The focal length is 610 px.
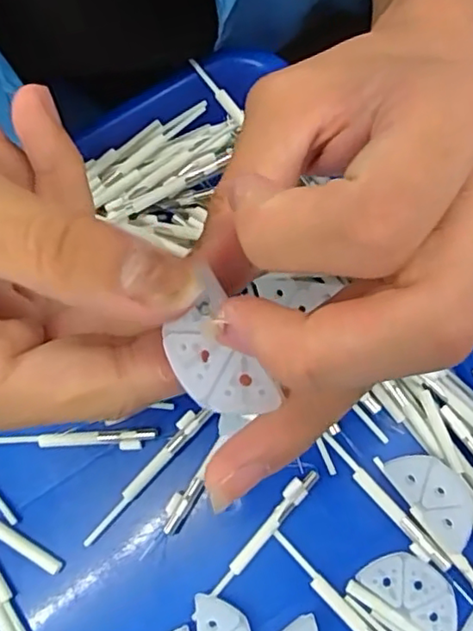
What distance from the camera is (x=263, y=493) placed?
24.0 centimetres

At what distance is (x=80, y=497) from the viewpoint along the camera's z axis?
0.253 meters

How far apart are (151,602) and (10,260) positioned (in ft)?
0.527

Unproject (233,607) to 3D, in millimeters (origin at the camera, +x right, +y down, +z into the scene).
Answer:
(-1, 108, 229)

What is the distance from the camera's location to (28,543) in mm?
249

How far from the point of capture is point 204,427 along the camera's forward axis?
0.246 m

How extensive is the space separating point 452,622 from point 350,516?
0.051 meters

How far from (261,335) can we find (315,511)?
0.136 m

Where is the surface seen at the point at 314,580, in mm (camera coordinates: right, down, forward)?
(30, 100, 230)

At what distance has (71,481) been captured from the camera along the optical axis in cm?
25.6

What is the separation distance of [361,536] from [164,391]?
12.3cm

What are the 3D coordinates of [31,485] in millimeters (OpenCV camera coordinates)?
(-83, 69, 258)

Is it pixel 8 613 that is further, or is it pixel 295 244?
pixel 8 613

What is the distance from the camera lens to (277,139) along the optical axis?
161 mm

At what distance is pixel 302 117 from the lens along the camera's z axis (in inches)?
6.27

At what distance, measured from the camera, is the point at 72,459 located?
10.16 inches

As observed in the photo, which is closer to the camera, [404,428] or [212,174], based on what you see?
[404,428]

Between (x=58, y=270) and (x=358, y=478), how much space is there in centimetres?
15.6

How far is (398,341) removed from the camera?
0.117m

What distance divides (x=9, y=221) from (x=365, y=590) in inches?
7.12

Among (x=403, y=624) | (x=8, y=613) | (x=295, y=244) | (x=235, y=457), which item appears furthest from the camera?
(x=8, y=613)

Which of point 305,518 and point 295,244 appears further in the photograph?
point 305,518

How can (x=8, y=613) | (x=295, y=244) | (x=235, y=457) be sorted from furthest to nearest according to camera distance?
1. (x=8, y=613)
2. (x=235, y=457)
3. (x=295, y=244)
